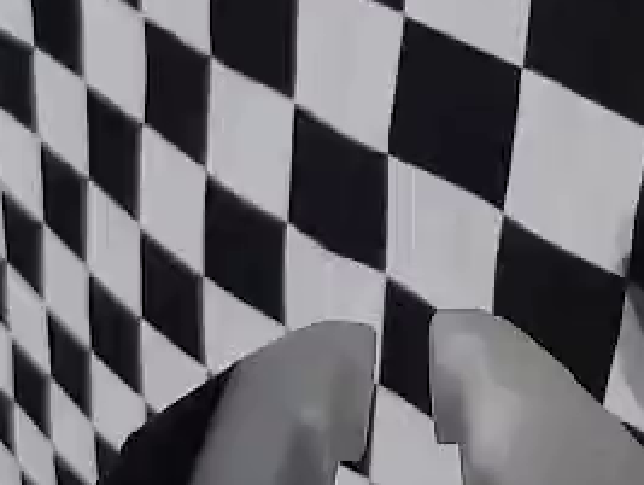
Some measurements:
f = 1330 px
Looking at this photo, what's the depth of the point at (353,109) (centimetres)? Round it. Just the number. 18
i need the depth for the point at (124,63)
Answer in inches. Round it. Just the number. 9
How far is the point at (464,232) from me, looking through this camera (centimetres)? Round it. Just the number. 17
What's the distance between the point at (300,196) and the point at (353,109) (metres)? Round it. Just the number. 0.02
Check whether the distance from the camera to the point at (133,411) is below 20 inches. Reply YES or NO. YES
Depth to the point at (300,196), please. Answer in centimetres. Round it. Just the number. 20
